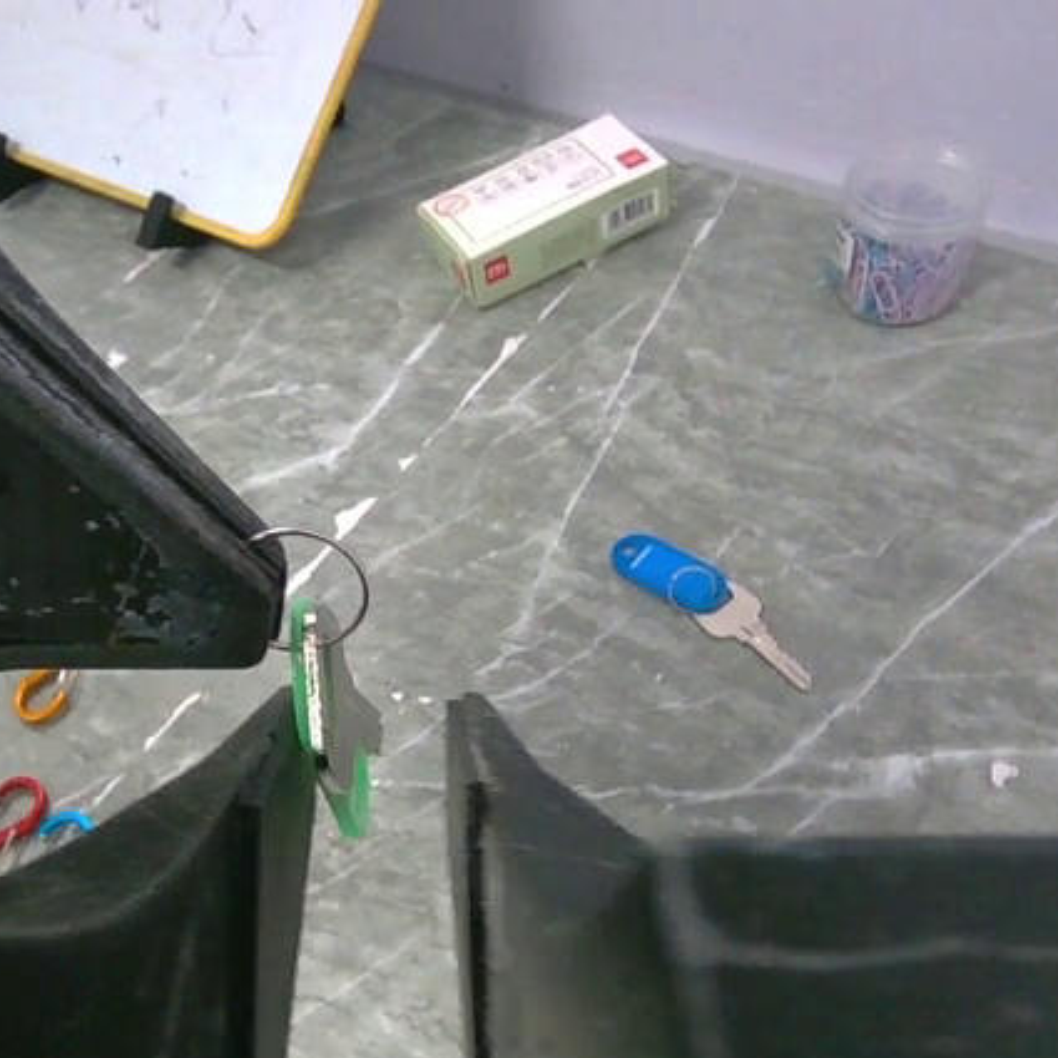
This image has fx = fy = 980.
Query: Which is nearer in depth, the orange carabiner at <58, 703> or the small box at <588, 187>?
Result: Closer: the orange carabiner
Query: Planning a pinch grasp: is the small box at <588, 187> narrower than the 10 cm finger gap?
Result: yes
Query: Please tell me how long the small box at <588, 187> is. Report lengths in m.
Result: around 0.117 m
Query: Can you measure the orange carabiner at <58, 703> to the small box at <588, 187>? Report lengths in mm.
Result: It comes to 337 mm.
